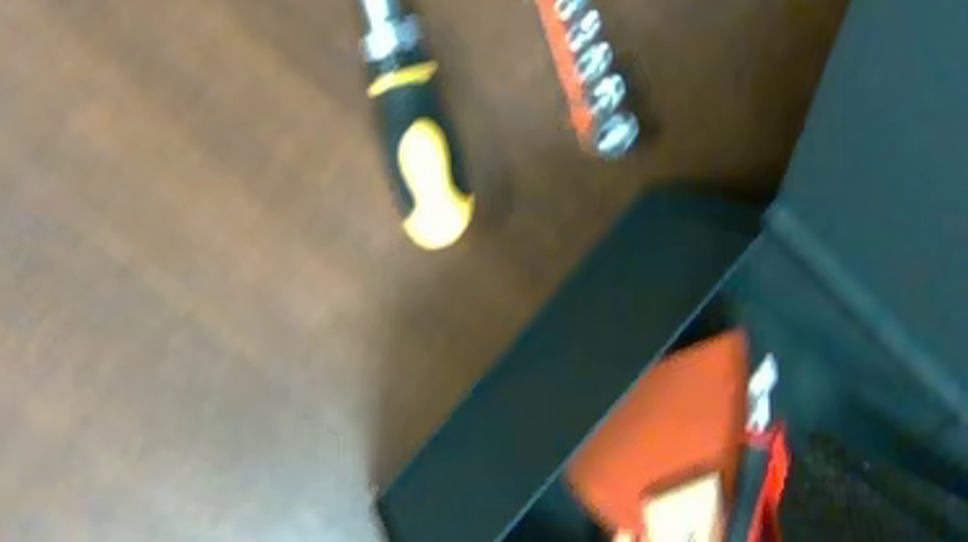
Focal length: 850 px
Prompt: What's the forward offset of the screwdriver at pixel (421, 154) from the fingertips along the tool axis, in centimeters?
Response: Roughly 21.5 centimeters.

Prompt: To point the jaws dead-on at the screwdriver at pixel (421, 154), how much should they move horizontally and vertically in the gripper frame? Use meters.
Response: 0.012 meters right, then 0.056 meters down.

